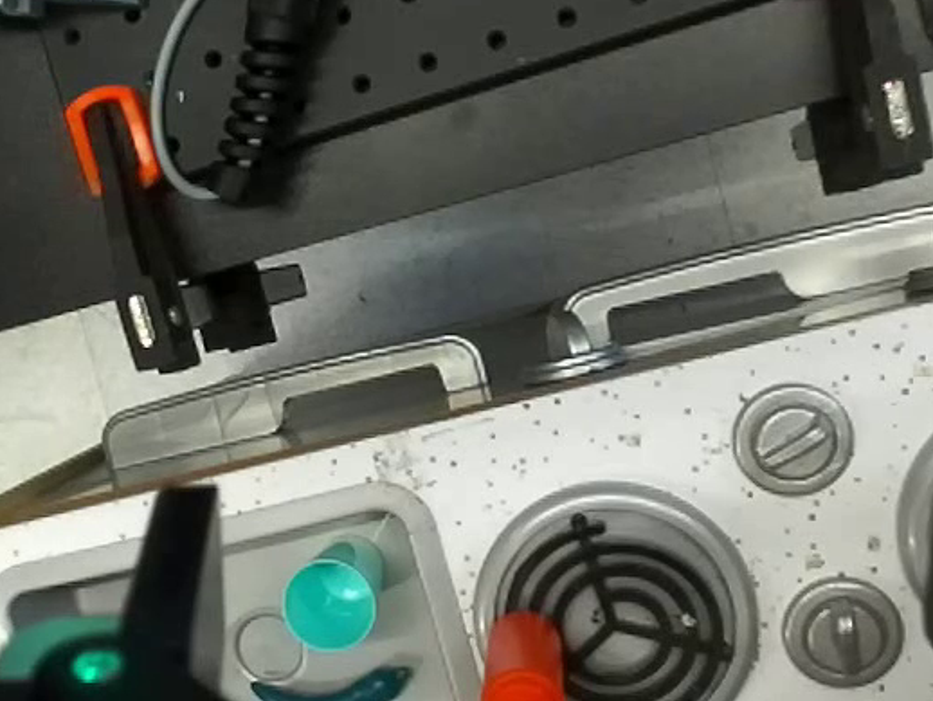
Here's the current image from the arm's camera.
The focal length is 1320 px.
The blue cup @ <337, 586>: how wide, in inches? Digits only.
1.7
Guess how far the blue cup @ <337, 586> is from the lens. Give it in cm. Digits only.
64.7
